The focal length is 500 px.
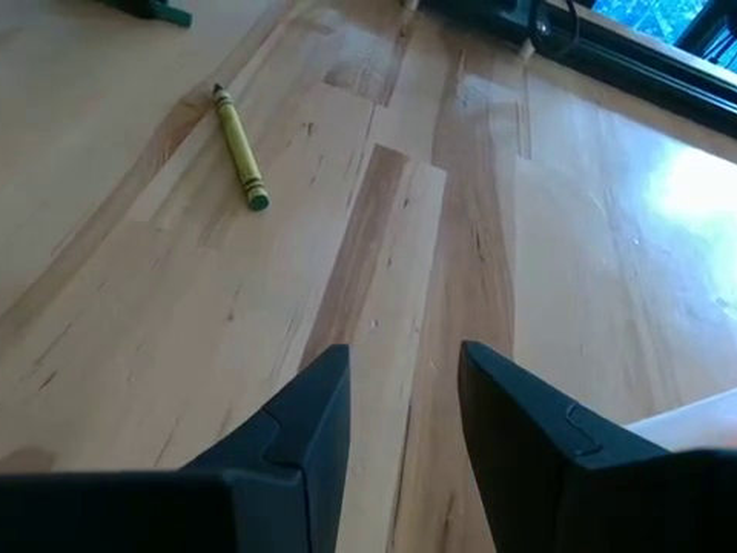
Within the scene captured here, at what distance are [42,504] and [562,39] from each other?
0.487 meters

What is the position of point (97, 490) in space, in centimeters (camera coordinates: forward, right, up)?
(3.4, -1.9, -1.5)

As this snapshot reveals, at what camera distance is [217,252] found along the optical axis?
0.656 ft

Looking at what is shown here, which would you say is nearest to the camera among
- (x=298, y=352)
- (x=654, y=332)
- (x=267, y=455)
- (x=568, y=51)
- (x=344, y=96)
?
(x=267, y=455)

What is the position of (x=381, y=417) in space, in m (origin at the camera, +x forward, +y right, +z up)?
(0.179, 0.005, -0.051)

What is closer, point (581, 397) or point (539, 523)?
point (539, 523)

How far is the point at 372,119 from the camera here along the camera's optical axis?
29.4 cm

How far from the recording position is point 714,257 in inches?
12.58

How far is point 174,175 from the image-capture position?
218 mm

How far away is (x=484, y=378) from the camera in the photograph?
0.084m

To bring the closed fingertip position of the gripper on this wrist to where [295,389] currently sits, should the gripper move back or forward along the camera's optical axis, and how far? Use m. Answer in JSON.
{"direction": "back", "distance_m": 0.029}

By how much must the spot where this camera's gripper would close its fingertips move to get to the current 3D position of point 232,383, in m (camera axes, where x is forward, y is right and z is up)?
(0.059, -0.054, -0.017)

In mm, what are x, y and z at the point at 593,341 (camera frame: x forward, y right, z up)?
(238, 106, -31)

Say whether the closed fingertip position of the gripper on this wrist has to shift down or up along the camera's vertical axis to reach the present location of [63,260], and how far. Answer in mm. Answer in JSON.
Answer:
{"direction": "up", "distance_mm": 25}

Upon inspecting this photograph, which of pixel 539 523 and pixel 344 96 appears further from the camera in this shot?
pixel 344 96

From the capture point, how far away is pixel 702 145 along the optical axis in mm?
424

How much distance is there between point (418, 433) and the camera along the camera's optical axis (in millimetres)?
179

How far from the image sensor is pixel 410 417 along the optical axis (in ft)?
0.600

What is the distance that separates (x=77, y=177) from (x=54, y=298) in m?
0.060

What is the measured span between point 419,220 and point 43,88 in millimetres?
188

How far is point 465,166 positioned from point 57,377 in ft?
0.758

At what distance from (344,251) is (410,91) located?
0.517 feet

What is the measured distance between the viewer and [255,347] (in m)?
0.180

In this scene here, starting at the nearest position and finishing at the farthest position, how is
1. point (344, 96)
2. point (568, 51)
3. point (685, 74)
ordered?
point (344, 96) → point (568, 51) → point (685, 74)

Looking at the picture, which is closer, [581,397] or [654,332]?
[581,397]

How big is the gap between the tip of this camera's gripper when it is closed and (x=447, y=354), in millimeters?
101

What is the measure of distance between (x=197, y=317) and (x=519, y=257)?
6.41 inches
